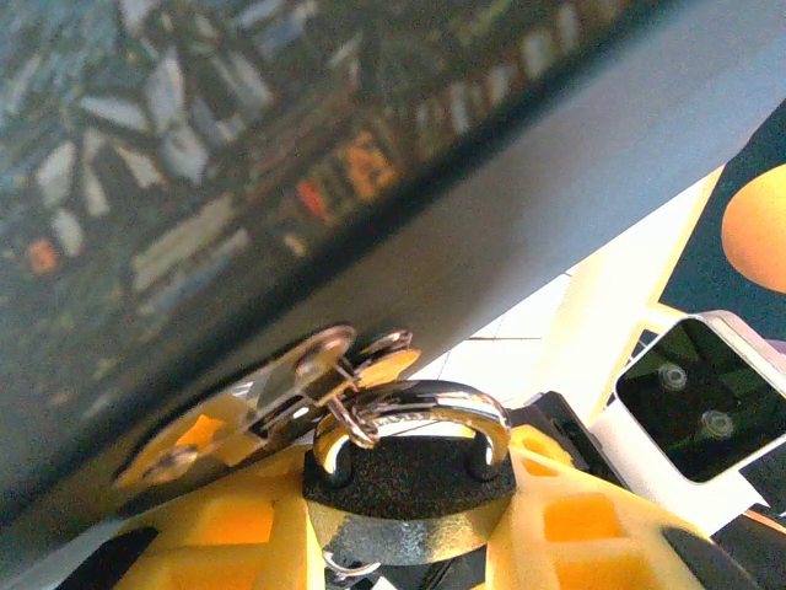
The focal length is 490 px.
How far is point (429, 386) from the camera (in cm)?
6.3
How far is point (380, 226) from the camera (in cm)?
4.3
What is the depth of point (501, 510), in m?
0.072
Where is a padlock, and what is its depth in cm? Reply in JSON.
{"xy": [410, 500], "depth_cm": 6.8}
